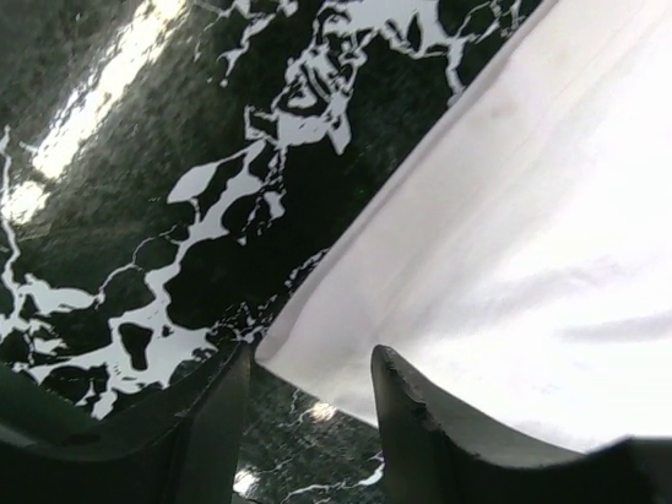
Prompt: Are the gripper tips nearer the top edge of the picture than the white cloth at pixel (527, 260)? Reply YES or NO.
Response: NO

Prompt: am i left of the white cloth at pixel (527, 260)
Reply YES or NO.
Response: YES

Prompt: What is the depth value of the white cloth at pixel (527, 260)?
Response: 153mm

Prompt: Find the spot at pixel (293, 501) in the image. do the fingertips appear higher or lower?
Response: higher

